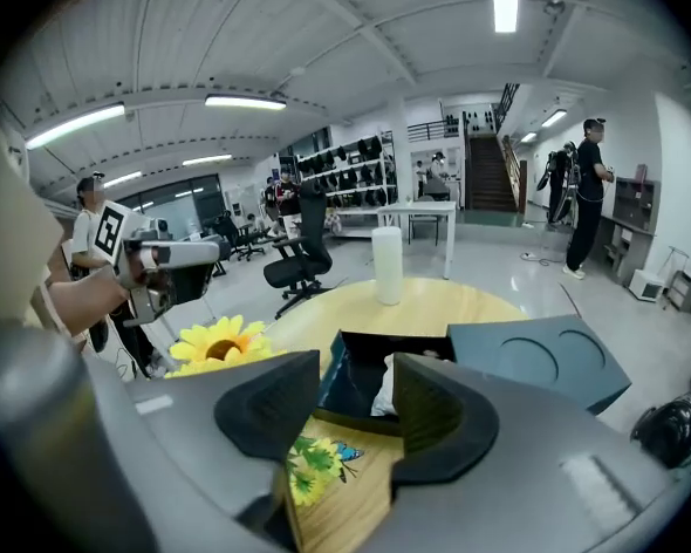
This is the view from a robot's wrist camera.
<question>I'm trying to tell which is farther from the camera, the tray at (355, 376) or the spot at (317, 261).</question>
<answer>spot at (317, 261)</answer>
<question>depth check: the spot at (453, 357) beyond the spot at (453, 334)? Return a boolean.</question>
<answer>false</answer>
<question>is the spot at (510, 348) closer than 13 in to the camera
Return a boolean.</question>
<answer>true</answer>
